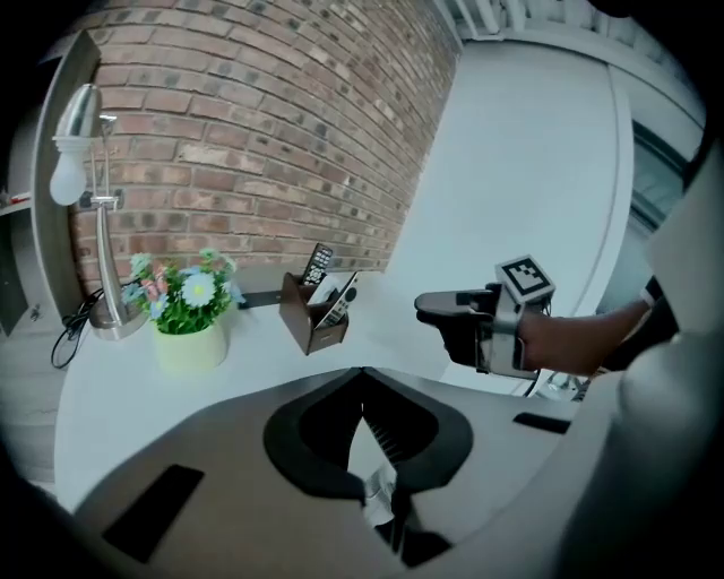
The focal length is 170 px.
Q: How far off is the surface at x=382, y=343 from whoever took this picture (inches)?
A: 17.7 inches
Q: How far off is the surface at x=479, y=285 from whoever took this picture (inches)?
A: 30.9 inches
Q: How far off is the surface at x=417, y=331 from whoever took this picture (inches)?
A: 22.3 inches
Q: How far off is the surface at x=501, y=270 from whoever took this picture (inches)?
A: 7.3 inches
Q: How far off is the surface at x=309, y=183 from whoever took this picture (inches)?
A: 20.3 inches
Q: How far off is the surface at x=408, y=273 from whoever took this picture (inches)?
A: 41.1 inches
